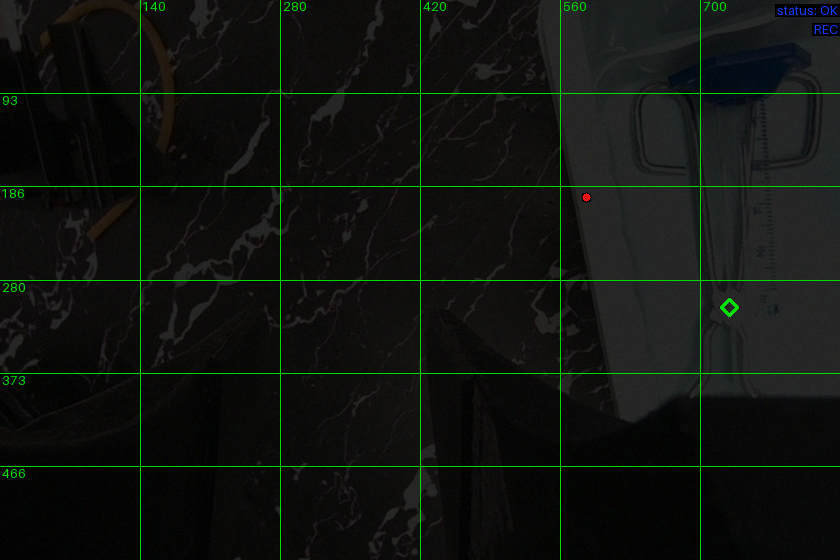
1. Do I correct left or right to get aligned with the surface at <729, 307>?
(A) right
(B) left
(A) right
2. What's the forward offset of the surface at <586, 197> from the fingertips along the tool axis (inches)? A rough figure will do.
2 in.
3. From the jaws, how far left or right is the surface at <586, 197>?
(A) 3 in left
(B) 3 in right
(B) 3 in right
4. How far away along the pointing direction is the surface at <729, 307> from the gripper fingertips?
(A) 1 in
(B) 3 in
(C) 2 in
(B) 3 in
